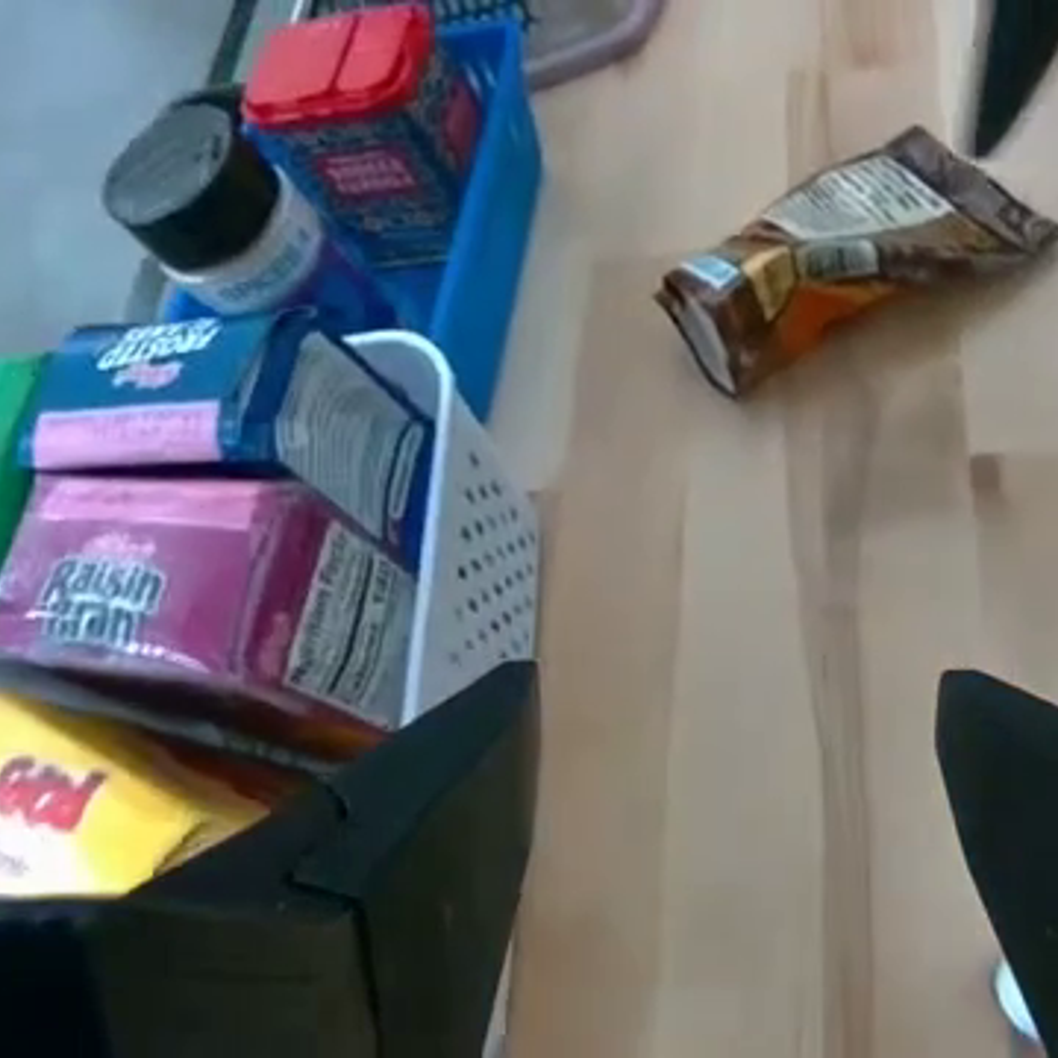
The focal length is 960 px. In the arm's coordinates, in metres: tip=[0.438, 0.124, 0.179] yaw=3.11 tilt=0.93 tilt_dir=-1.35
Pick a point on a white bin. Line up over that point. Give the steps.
White bin: at (454, 559)
Going straight down, the gripper lands at: (892, 923)
Gap right in the picture ≈ -0.088 m
Gap up in the picture ≈ 0.076 m
Picture right, in the arm's axes = (cos(yaw), sin(yaw)) = (cos(3.11), sin(3.11)) = (-1.000, 0.032)
Picture up, in the arm's axes = (-sin(yaw), cos(yaw)) = (-0.032, -1.000)
Move = gap right · picture right + gap up · picture up = -0.088 · (-1.000, 0.032) + 0.076 · (-0.032, -1.000) = (0.086, -0.079) m
Target = tip + move = (0.438, 0.124) + (0.086, -0.079) = (0.524, 0.045) m
Distance to move = √(0.086² + (-0.079)²) = 0.117 m
Lined up before moving (within 0.02 m)? 0.117 ≥ 0.02, so no
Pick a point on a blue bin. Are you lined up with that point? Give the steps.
Blue bin: at (477, 177)
Going straight down, the gripper lands at: (892, 923)
Gap right in the picture ≈ -0.098 m
Gap up in the picture ≈ 0.222 m
Picture right, in the arm's axes = (cos(yaw), sin(yaw)) = (cos(3.11), sin(3.11)) = (-1.000, 0.032)
Picture up, in the arm's axes = (-sin(yaw), cos(yaw)) = (-0.032, -1.000)
Move = gap right · picture right + gap up · picture up = -0.098 · (-1.000, 0.032) + 0.222 · (-0.032, -1.000) = (0.091, -0.225) m
Target = tip + move = (0.438, 0.124) + (0.091, -0.225) = (0.529, -0.101) m
Distance to move = √(0.091² + (-0.225)²) = 0.243 m
Lined up (within 0.02 m)? 0.243 ≥ 0.02, so no
